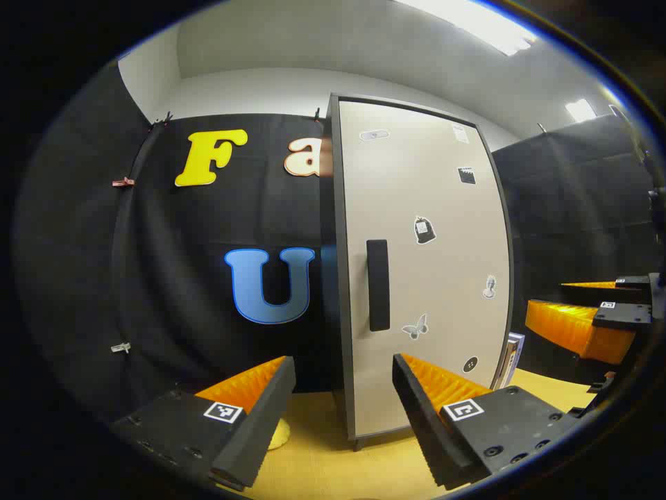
point (475, 370) camera depth ... 350 mm
point (481, 107) camera distance ... 1244 mm
point (177, 332) distance to camera ... 631 mm
camera depth of point (269, 230) ... 800 mm
point (214, 360) depth from viewpoint ... 656 mm
Euclidean point (214, 360)–point (340, 152) ... 862 mm
